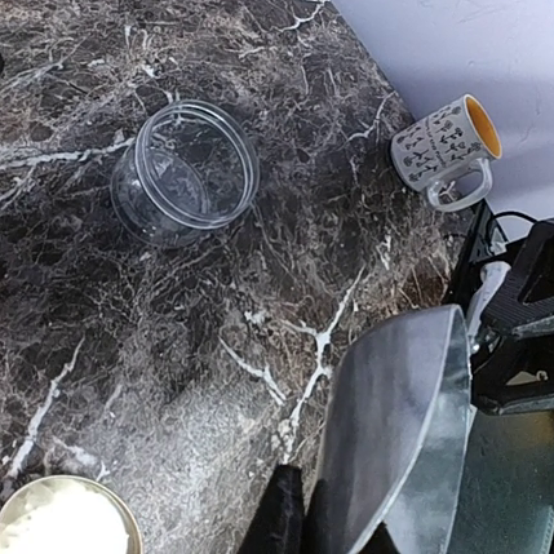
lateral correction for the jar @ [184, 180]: left
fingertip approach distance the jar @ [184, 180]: 25.1 centimeters
